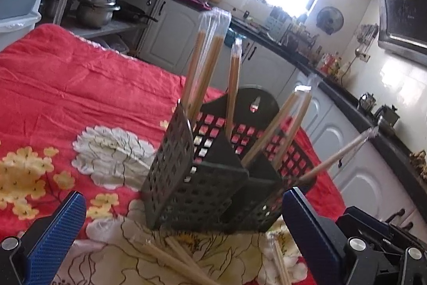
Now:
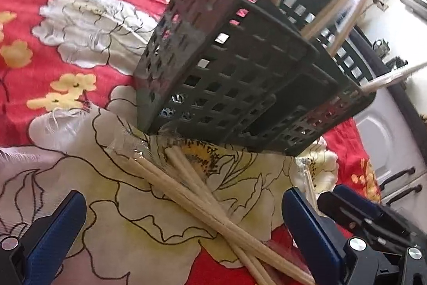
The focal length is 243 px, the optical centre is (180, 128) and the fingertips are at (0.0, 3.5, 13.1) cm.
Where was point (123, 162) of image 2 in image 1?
[139, 246]
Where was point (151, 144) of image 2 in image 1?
[155, 236]
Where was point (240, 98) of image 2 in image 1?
[207, 204]
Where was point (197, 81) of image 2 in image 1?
[178, 200]
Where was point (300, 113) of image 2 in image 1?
[254, 205]
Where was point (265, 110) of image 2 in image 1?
[226, 208]
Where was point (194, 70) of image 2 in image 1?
[175, 195]
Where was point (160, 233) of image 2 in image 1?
out of view
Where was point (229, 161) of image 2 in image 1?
[207, 242]
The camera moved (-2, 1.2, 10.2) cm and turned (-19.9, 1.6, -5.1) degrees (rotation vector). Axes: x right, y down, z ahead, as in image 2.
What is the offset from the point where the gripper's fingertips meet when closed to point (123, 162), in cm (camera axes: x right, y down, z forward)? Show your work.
Match in image 1: (139, 246)
Lens distortion: too large to triangulate
Depth ≈ 13.1 cm
Right of the camera = (x - centre x) · depth / focal length = (123 - 180) · 13.1 / 243 = -3.1 cm
Down from the camera = (y - centre y) · depth / focal length = (162 - 128) · 13.1 / 243 = 1.8 cm
Offset = (right, down, depth) - fingertips = (-3.1, 1.8, 13.1) - (0.0, 3.5, 13.1) = (-3.1, -1.7, 0.0) cm
Between the fingers? maybe
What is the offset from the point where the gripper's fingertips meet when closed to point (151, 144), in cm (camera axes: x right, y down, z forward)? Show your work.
Match in image 1: (155, 236)
Lens distortion: small
Corrected for the turn = (155, 236) rotated by (19.9, -1.6, 5.1) degrees = (145, 143)
Disparity in x = 145 - 151 = -6 px, too small to triangulate
Depth ≈ 14.6 cm
Right of the camera = (x - centre x) · depth / focal length = (151 - 180) · 14.6 / 243 = -1.7 cm
Down from the camera = (y - centre y) · depth / focal length = (144 - 128) · 14.6 / 243 = 1.0 cm
Offset = (right, down, depth) - fingertips = (-1.7, 1.0, 14.6) - (0.0, 3.5, 13.1) = (-1.7, -2.5, 1.5) cm
Between the fingers? no
